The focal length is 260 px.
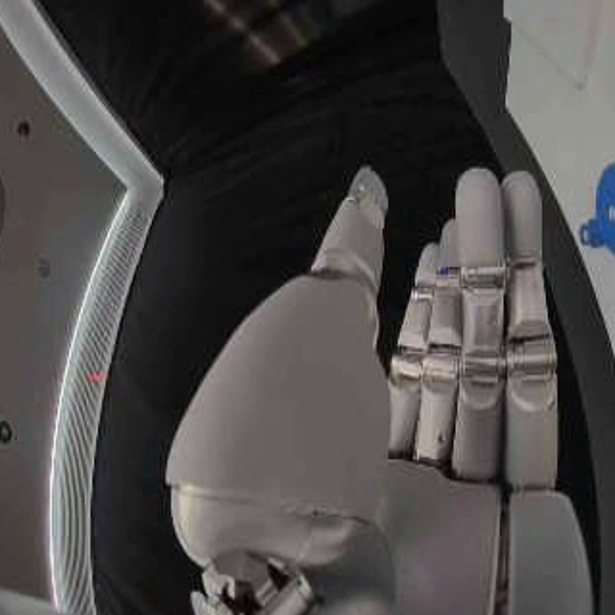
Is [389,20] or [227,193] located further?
[227,193]

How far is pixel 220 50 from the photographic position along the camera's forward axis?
106.1 cm

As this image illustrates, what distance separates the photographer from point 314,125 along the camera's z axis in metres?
1.087

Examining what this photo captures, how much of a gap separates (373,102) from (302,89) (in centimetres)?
41.0

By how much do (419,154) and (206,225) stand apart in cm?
100.2

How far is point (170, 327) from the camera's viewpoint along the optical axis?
1.168 meters

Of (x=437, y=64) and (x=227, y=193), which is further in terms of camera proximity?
(x=227, y=193)

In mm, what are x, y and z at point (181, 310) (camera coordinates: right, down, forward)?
(-580, 10, 1155)

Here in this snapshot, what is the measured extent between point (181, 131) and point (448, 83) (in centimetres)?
153.0

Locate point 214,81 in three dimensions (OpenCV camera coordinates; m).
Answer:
(-0.544, -0.952, 1.196)

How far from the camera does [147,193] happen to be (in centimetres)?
167.2

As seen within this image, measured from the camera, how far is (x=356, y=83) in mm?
1057

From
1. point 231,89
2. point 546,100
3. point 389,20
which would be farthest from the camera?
point 231,89

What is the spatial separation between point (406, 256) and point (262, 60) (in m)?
1.071

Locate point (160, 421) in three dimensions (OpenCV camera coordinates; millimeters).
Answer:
(-651, 386, 1030)

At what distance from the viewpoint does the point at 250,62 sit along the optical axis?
3.587 ft

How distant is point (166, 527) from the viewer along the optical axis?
2.801 feet

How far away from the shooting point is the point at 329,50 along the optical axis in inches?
38.78

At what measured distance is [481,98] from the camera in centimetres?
34.5

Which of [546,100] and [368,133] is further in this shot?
[368,133]

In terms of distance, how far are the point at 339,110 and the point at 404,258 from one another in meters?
0.703

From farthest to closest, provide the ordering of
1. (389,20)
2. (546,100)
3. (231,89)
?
(231,89), (389,20), (546,100)

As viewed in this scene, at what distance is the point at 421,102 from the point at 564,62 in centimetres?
87.4
